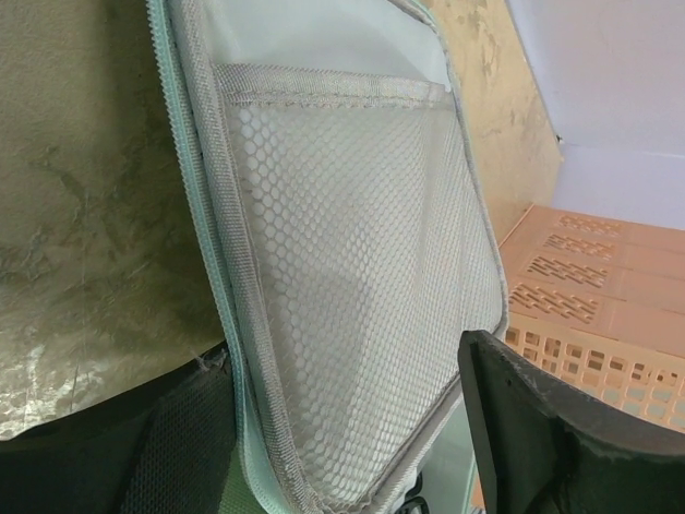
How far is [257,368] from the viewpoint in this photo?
5.39 inches

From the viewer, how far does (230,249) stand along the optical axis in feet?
0.44

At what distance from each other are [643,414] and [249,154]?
1.516 feet

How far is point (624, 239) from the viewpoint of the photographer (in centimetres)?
59.8

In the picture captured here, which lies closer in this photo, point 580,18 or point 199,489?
point 199,489

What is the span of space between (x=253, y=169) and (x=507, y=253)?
495 mm

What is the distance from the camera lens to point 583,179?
2.959ft

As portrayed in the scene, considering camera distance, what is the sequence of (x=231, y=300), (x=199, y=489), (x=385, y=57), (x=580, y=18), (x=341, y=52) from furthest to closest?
(x=580, y=18), (x=385, y=57), (x=341, y=52), (x=231, y=300), (x=199, y=489)

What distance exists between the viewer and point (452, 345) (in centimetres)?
25.2

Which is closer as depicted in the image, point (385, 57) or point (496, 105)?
point (385, 57)

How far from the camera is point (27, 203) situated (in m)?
0.15

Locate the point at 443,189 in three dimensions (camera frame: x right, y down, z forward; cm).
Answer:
(5.8, -3.9, 26.4)

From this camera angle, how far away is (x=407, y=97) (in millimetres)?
236

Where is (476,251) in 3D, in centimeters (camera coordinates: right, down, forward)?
(8.6, -0.3, 29.4)

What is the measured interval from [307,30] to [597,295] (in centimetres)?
43.4

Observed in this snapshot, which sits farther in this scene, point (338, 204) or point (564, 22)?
point (564, 22)

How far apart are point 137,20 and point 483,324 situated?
0.778 ft

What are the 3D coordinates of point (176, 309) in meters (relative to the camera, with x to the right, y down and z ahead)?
(-0.067, 0.021, 0.198)

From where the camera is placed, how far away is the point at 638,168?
33.44 inches

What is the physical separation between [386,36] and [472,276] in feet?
0.48

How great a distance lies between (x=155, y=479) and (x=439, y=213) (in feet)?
0.65

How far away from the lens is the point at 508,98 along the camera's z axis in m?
0.51

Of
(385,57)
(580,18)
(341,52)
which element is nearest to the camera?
(341,52)
